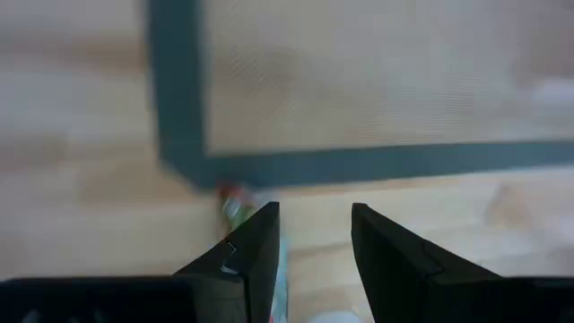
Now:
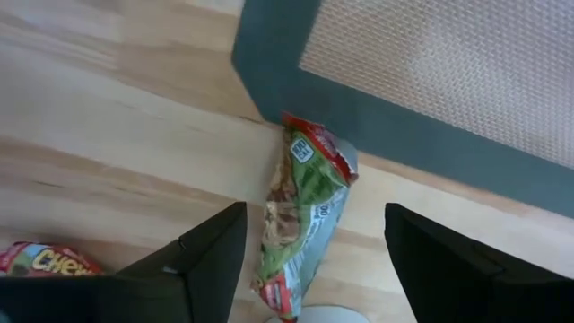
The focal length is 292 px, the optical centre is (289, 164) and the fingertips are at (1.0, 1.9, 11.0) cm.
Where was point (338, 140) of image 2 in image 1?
[257, 191]
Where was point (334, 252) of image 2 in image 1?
[301, 268]
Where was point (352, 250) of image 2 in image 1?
[319, 260]
